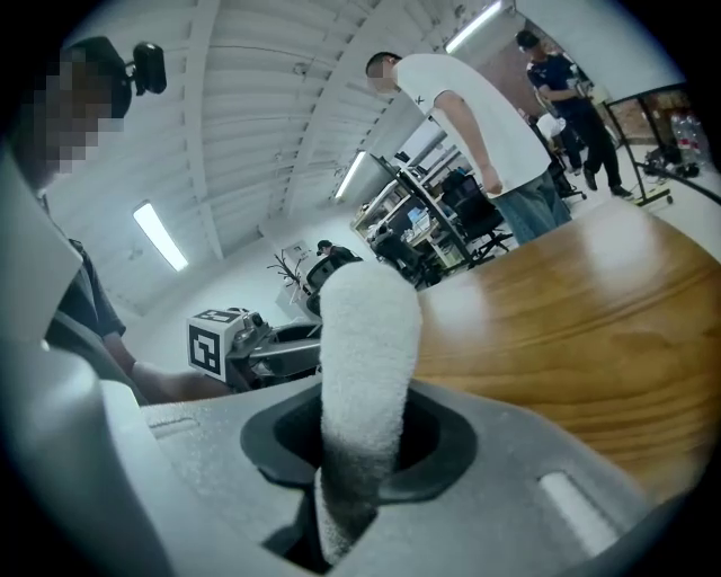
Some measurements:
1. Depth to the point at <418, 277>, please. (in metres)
3.03 m.
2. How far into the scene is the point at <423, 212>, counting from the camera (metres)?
2.50 m.
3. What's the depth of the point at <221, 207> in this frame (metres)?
1.94 m.
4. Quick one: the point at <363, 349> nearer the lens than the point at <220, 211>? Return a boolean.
True
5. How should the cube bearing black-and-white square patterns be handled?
It should be handled without scratching or covering its printed patterns, so that cameras can still read them.
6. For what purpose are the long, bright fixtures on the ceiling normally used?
They are normally used to illuminate the room.
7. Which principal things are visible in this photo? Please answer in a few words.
People, a wooden table, a fuzzy white object, shelving, office chairs and ceiling lights.
